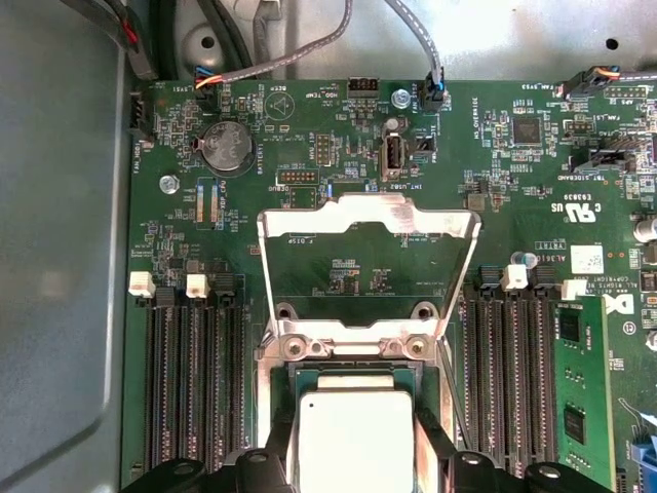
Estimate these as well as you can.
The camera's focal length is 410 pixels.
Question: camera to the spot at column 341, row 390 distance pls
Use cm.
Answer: Roughly 14.8 cm

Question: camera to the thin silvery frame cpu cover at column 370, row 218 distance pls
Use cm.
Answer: Roughly 11.0 cm

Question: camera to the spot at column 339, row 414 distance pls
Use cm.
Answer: Roughly 14.5 cm

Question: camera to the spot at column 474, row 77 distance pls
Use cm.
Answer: Roughly 18.2 cm

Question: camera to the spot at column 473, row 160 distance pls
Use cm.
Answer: Roughly 16.5 cm

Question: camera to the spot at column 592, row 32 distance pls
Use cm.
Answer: Roughly 18.3 cm

